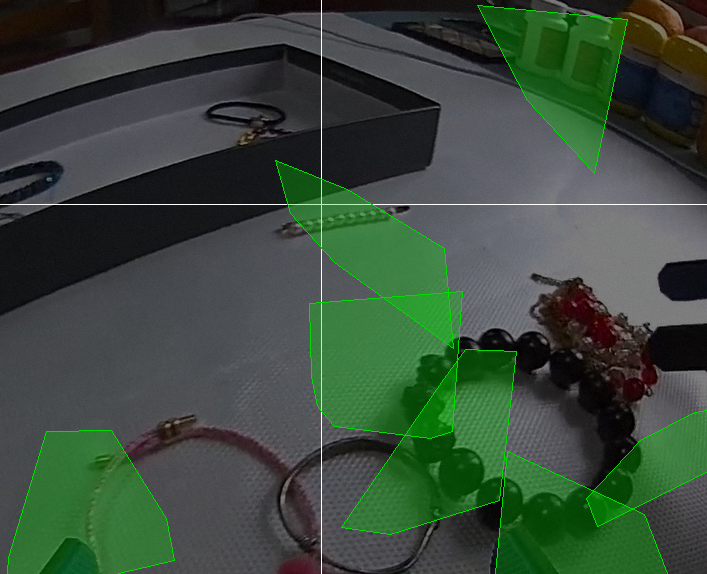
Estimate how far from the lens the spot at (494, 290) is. approximately 9.4 in
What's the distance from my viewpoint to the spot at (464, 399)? approximately 7.3 in
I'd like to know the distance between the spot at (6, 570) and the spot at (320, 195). approximately 8.9 in
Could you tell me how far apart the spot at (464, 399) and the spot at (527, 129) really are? approximately 11.9 in
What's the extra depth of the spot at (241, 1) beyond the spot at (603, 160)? approximately 29.9 in
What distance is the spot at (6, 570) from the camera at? approximately 4.6 in
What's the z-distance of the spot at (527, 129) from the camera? approximately 16.4 in
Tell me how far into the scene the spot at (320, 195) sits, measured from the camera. approximately 11.3 in
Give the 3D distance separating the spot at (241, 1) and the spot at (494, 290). approximately 46.6 in
